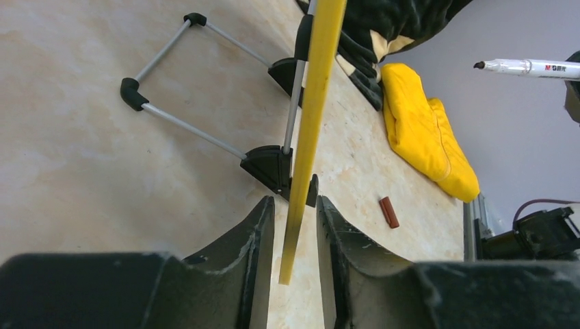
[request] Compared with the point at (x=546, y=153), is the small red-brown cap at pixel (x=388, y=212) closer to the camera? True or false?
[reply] true
